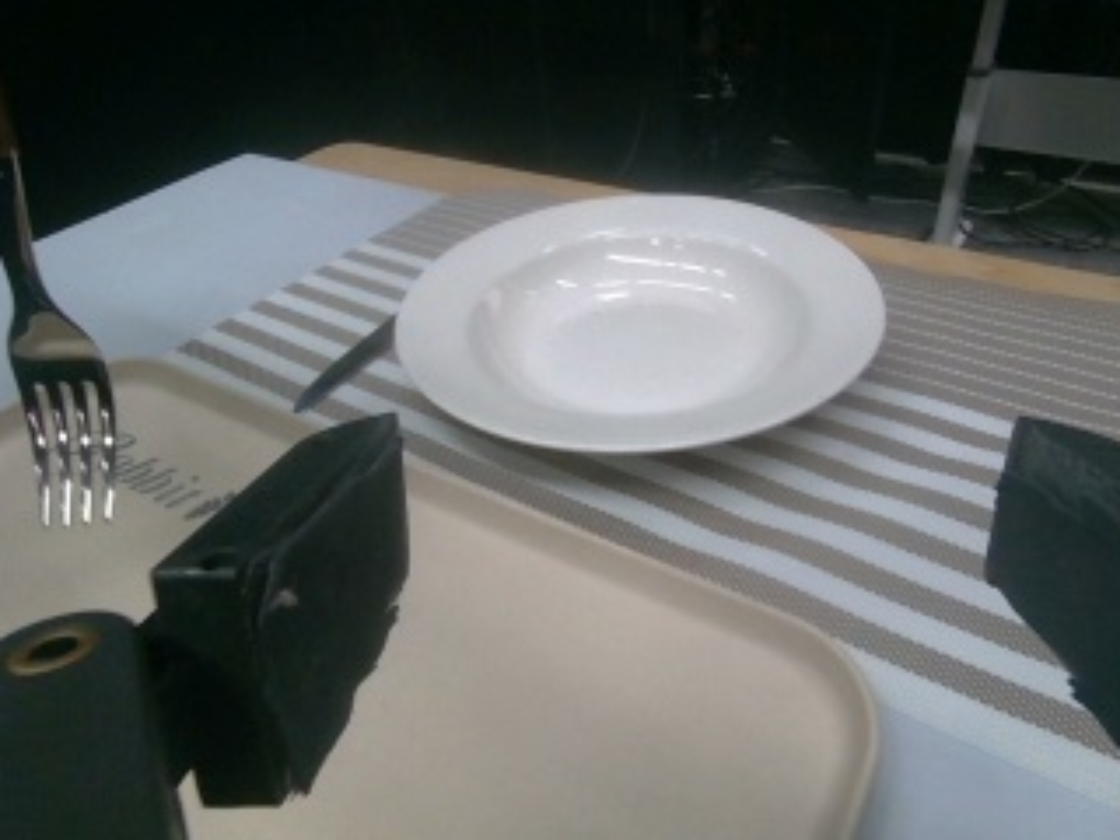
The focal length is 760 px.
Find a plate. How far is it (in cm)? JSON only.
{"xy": [635, 323], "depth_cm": 37.2}
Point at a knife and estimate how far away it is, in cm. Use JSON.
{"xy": [372, 344], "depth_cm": 38.1}
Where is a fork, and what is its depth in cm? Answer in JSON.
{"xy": [57, 365], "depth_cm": 22.1}
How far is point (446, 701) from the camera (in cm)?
22.6
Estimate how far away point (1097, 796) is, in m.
0.197
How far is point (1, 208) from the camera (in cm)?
19.8
